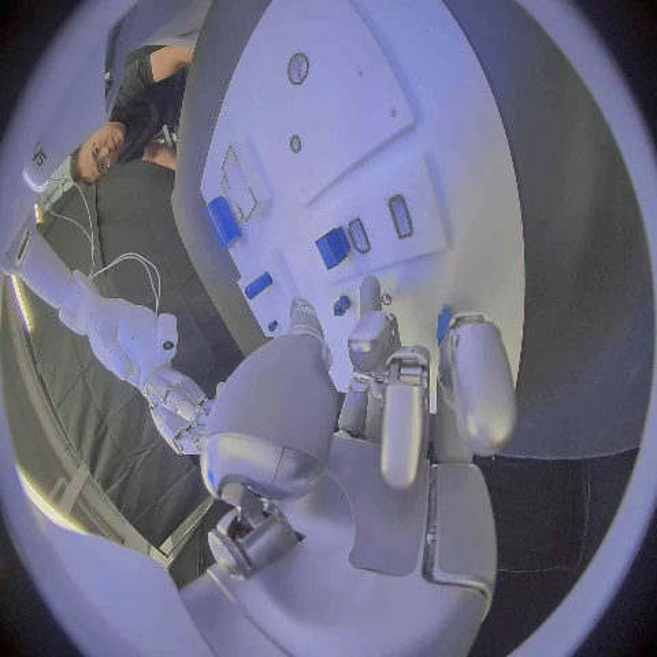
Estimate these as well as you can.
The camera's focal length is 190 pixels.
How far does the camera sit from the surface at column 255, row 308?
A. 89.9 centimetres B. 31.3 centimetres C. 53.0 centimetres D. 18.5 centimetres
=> B. 31.3 centimetres
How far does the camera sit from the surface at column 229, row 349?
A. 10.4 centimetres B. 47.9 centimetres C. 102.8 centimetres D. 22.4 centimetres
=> C. 102.8 centimetres
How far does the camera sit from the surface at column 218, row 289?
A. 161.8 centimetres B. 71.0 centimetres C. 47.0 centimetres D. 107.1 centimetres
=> C. 47.0 centimetres
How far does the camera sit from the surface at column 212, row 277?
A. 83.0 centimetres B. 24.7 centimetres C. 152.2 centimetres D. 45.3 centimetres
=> D. 45.3 centimetres
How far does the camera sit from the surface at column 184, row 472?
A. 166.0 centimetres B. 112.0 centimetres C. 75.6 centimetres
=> C. 75.6 centimetres
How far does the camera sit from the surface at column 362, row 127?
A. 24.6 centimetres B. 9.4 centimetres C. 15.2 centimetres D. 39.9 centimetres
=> B. 9.4 centimetres
